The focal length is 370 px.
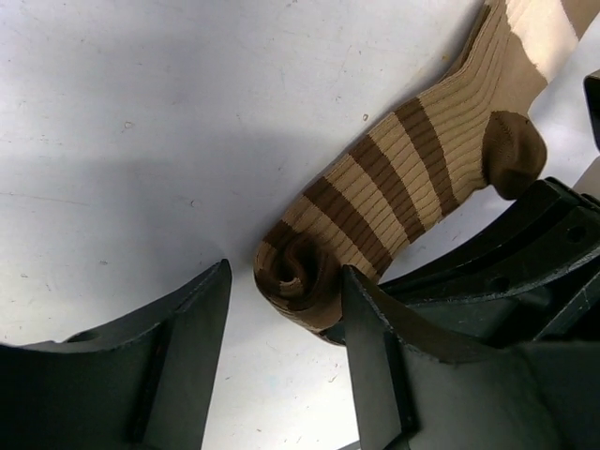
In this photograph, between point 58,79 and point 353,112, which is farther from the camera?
point 353,112

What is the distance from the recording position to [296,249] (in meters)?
0.155

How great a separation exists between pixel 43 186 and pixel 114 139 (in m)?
0.024

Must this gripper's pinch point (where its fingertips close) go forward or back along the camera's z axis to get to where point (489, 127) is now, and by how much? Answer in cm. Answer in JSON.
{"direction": "forward", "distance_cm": 2.6}

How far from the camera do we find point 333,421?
28.8 centimetres

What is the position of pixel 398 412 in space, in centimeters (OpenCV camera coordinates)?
(1.8, 3.3, 6.4)

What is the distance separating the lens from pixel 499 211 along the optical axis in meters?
0.243

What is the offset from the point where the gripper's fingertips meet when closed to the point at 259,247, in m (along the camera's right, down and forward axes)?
(-0.010, -0.009, 0.004)

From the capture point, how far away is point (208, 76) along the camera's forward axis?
0.110 m

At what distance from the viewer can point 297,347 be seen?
0.686ft

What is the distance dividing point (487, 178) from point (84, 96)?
18.6 cm

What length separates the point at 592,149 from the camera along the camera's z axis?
0.865ft

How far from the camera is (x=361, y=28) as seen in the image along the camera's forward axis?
12.6 centimetres

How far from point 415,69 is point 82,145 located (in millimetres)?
124

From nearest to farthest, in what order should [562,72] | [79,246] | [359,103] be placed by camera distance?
1. [79,246]
2. [359,103]
3. [562,72]

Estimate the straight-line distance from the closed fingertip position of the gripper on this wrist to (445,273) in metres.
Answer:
0.077

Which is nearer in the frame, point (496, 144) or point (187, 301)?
point (187, 301)

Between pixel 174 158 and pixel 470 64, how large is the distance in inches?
4.98

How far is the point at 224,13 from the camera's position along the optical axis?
0.338 feet

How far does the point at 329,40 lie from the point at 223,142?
49 millimetres

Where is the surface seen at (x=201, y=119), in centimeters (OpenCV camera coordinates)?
(-3.1, -3.4, 11.5)

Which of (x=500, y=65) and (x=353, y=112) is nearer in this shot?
(x=353, y=112)

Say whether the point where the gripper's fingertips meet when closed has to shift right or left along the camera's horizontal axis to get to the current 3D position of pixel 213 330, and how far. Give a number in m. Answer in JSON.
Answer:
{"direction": "left", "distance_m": 0.022}

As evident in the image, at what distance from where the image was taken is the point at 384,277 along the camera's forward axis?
0.215 meters

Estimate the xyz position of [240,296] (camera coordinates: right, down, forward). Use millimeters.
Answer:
(-26, 31, 165)

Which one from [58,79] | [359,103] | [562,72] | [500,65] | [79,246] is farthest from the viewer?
[562,72]
